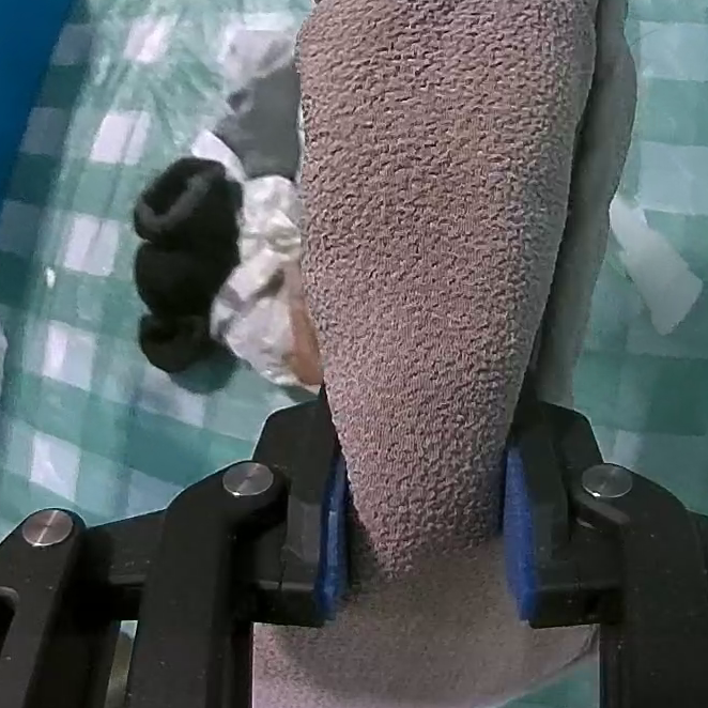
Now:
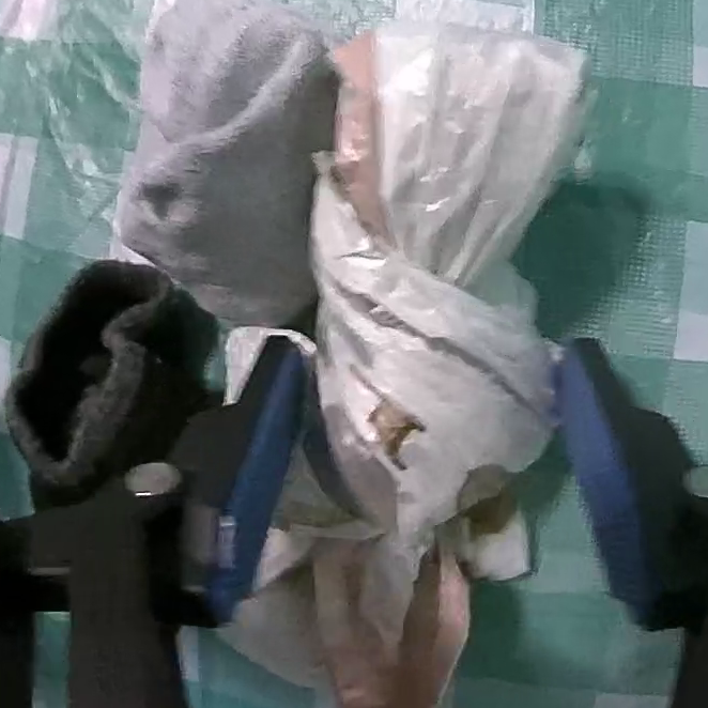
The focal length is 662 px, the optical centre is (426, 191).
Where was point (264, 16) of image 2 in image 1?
[282, 36]
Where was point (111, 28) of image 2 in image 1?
[199, 56]
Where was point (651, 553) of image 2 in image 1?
on the gripper
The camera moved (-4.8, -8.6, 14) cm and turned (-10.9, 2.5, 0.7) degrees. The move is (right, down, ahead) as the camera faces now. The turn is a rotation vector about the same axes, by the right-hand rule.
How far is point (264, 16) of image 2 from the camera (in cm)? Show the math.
In image 1: (282, 36)
Lens distortion: too large to triangulate
Depth by eye ~ 11.6 cm
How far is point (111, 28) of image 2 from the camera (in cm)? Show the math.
In image 1: (199, 56)
Lens distortion: too large to triangulate
Depth by eye ~ 16.7 cm
